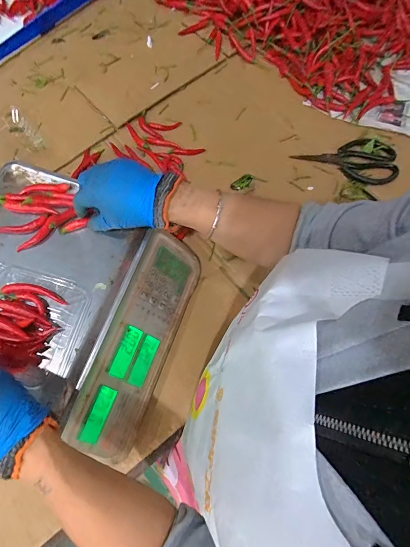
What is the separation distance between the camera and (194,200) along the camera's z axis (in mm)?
363

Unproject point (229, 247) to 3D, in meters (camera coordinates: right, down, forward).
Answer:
(0.025, -0.031, 0.405)

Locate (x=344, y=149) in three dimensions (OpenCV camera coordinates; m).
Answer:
(0.243, -0.223, 0.633)

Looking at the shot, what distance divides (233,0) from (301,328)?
775 millimetres

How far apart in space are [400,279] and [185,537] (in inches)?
10.33

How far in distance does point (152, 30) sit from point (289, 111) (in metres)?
0.350

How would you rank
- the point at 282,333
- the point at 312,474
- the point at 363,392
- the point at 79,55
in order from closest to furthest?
the point at 312,474
the point at 363,392
the point at 282,333
the point at 79,55

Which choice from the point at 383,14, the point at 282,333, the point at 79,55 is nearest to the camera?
the point at 282,333

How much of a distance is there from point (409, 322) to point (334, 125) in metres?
0.566

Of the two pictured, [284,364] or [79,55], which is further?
[79,55]

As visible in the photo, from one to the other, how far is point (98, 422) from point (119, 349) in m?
0.093

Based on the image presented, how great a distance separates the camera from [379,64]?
0.712m

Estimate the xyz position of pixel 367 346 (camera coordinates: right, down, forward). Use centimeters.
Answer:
(9.6, 4.6, 21.0)

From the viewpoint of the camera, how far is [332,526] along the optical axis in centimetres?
15.8

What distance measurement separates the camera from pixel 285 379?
20.9cm

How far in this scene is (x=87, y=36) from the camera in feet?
2.269

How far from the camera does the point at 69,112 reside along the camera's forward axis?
1.992ft

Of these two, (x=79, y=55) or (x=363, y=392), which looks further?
(x=79, y=55)

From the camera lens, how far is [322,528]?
159mm

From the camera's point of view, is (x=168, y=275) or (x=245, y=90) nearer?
(x=168, y=275)

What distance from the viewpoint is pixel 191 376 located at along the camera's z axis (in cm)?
47.2

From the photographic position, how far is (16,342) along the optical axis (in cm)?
33.6

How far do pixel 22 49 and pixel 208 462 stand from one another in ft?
2.813
